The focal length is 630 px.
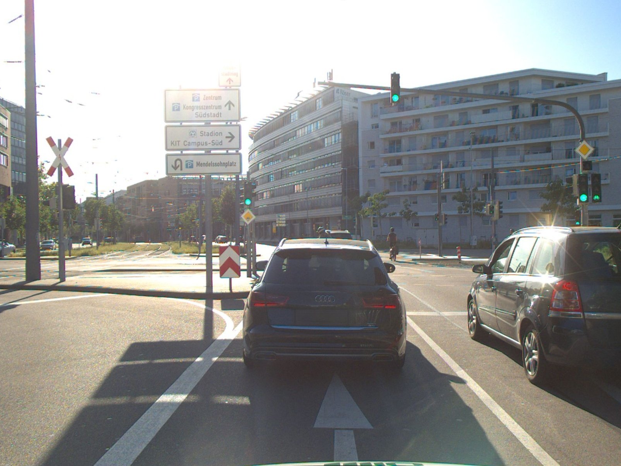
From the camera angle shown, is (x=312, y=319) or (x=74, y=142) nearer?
(x=312, y=319)

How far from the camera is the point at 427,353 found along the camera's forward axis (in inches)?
319

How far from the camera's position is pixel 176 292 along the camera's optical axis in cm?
1587

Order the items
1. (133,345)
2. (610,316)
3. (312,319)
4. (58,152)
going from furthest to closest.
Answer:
(58,152) > (133,345) > (312,319) > (610,316)

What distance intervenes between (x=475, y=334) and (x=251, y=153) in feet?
29.2

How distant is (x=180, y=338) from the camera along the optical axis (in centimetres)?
940

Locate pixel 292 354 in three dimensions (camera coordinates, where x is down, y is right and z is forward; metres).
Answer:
(1.14, -0.17, 6.19)

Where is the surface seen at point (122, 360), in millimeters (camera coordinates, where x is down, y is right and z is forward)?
(1498, -2308, 7851)

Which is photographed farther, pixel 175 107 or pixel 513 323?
pixel 175 107

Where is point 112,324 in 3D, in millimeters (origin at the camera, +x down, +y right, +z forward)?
(1515, -3457, 11134)

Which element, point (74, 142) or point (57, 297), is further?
point (74, 142)

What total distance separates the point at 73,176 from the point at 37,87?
3.78 m

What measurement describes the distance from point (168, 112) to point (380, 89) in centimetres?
619

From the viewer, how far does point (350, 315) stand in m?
6.28

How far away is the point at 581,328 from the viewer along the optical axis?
18.5ft

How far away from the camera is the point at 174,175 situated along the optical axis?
1666 cm

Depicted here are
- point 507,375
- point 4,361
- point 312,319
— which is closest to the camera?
point 312,319

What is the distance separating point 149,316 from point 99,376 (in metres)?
4.70

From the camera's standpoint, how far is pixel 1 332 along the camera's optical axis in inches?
416

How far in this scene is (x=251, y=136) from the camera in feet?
54.3

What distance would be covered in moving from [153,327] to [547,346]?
6562 millimetres

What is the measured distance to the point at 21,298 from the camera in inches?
656

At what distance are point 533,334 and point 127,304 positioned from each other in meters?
9.77
